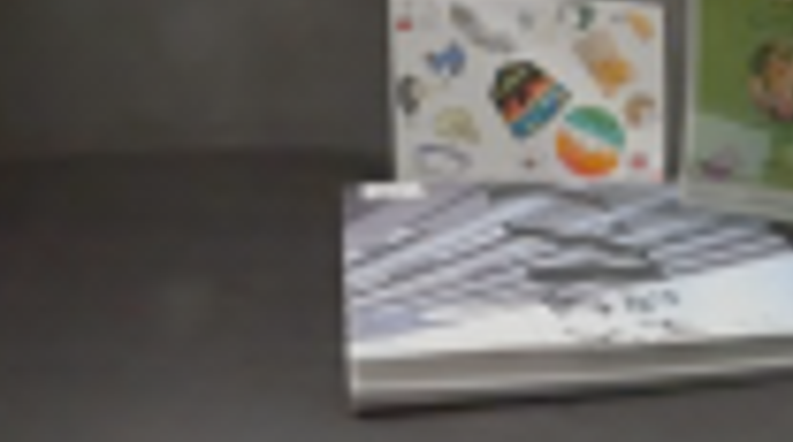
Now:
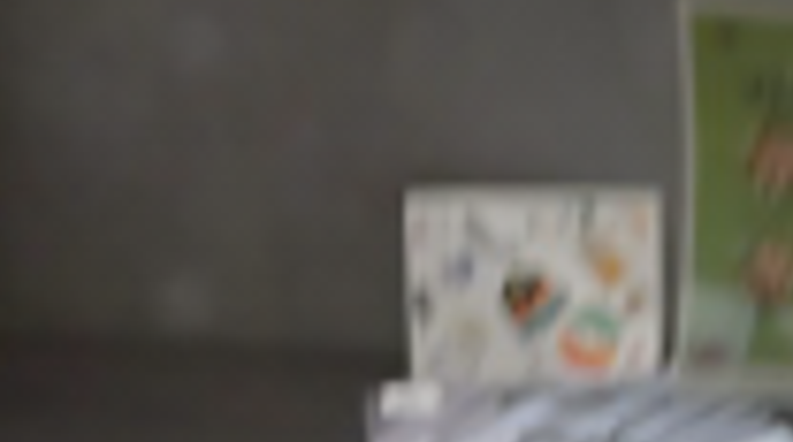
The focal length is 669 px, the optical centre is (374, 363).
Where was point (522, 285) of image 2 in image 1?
[515, 75]
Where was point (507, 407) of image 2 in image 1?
[497, 201]
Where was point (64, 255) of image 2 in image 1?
[42, 78]
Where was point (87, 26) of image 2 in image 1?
out of view
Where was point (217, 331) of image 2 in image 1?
[196, 143]
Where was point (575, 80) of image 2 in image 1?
out of view
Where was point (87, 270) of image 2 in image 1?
[65, 90]
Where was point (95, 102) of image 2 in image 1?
out of view
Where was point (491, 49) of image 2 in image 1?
out of view
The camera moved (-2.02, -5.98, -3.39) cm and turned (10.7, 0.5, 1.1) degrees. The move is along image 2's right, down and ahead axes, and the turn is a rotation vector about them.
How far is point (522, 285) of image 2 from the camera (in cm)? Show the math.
Same point in image 1: (515, 75)
Lens distortion: too large to triangulate
Estimated depth ~ 52.3 cm
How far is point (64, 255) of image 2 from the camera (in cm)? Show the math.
Same point in image 1: (42, 78)
Lens distortion: too large to triangulate
Estimated depth ~ 66.5 cm
